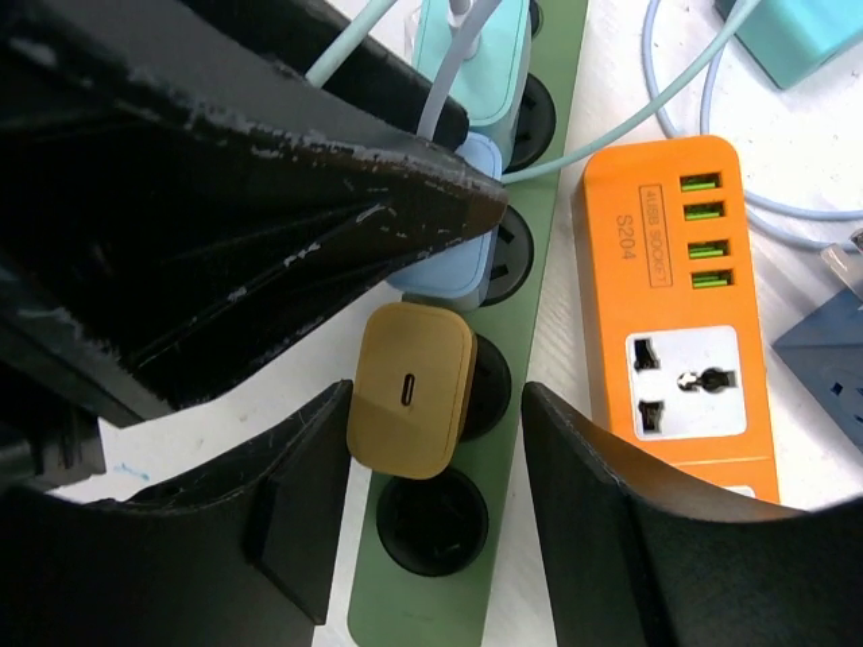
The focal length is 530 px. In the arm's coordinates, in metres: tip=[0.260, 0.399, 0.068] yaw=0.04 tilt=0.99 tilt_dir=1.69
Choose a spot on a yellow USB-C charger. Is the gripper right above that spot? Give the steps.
Yellow USB-C charger: pixel (418, 353)
Spot straight below the gripper: (437, 395)
Gap right in the image ≈ -0.003 m
Gap up in the image ≈ 0.010 m
Image right, in the arm's axes = (cos(yaw), sin(yaw)) = (cos(0.04), sin(0.04)) = (0.999, 0.040)
Image up, in the arm's axes = (-sin(yaw), cos(yaw)) = (-0.040, 0.999)
Move = gap right × image right + gap up × image up = -0.003 × (0.999, 0.040) + 0.010 × (-0.040, 0.999) = (-0.003, 0.010) m
New position = tip + move = (0.260, 0.399) + (-0.003, 0.010) = (0.257, 0.409) m
Distance to move = √((-0.003)² + 0.010²) = 0.010 m
Lined up (within 0.02 m)? 0.010 < 0.02, so yes
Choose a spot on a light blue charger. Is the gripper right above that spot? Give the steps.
Light blue charger: pixel (451, 279)
Spot straight below the gripper: (437, 395)
Gap right in the image ≈ 0.006 m
Gap up in the image ≈ 0.029 m
Image right, in the arm's axes = (cos(yaw), sin(yaw)) = (cos(0.04), sin(0.04)) = (0.999, 0.040)
Image up, in the arm's axes = (-sin(yaw), cos(yaw)) = (-0.040, 0.999)
Move = gap right × image right + gap up × image up = 0.006 × (0.999, 0.040) + 0.029 × (-0.040, 0.999) = (0.005, 0.029) m
New position = tip + move = (0.260, 0.399) + (0.005, 0.029) = (0.265, 0.428) m
Distance to move = √(0.005² + 0.029²) = 0.029 m
Lined up (within 0.02 m)? 0.029 ≥ 0.02, so no
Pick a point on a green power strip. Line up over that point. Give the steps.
Green power strip: pixel (399, 607)
Spot straight below the gripper: (437, 395)
Gap right in the image ≈ -0.017 m
Gap up in the image ≈ -0.070 m
Image right, in the arm's axes = (cos(yaw), sin(yaw)) = (cos(0.04), sin(0.04)) = (0.999, 0.040)
Image up, in the arm's axes = (-sin(yaw), cos(yaw)) = (-0.040, 0.999)
Move = gap right × image right + gap up × image up = -0.017 × (0.999, 0.040) + (-0.070) × (-0.040, 0.999) = (-0.014, -0.071) m
New position = tip + move = (0.260, 0.399) + (-0.014, -0.071) = (0.246, 0.328) m
Distance to move = √((-0.014)² + (-0.071)²) = 0.072 m
Lined up before the move (within 0.02 m)? 0.072 ≥ 0.02, so no
